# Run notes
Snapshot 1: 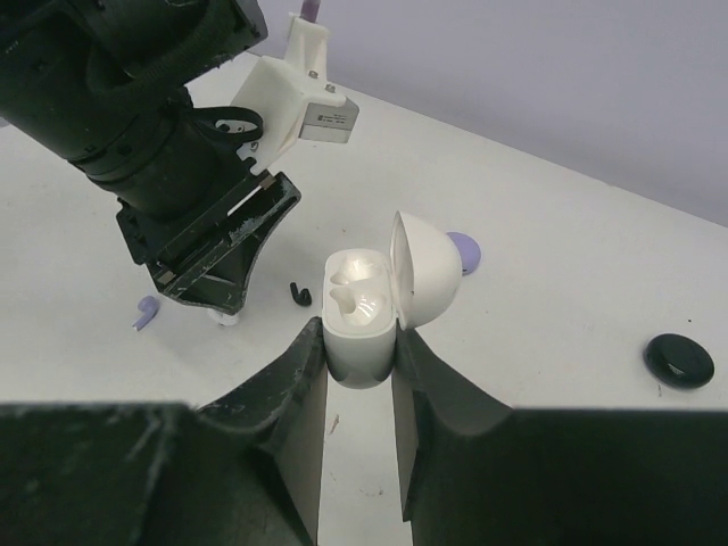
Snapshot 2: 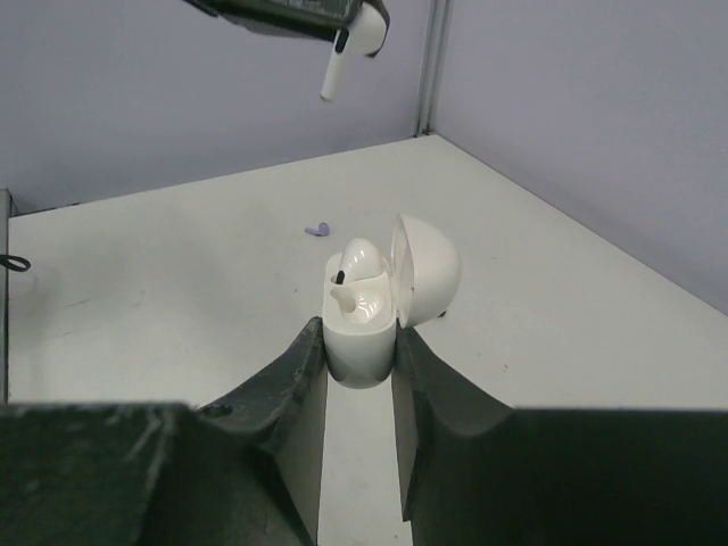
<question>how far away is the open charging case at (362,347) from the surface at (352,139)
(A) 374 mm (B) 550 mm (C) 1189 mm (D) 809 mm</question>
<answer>D</answer>
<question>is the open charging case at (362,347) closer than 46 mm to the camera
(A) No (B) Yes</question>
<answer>A</answer>
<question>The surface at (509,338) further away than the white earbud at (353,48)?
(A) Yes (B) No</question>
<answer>A</answer>
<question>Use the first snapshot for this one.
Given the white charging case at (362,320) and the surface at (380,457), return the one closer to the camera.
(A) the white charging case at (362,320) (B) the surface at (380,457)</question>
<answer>A</answer>
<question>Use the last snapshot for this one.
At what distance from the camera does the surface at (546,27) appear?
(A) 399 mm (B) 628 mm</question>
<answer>B</answer>
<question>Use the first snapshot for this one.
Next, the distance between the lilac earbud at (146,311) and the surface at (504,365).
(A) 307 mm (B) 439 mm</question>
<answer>A</answer>
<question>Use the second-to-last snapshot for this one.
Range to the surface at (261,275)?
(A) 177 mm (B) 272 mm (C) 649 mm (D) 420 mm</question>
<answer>D</answer>
